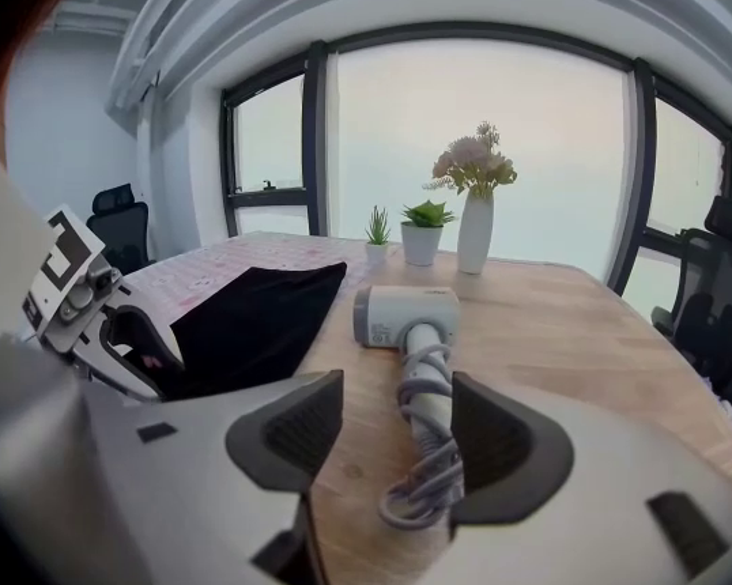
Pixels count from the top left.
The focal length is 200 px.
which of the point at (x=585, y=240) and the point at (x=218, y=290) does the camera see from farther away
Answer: The point at (x=585, y=240)
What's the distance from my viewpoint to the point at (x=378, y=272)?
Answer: ~459 mm
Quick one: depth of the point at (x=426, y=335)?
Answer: ~192 mm
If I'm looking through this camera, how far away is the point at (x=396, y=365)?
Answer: ~225 mm
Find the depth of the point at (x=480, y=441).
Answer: ~64 mm
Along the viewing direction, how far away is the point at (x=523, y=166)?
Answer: ~663 mm
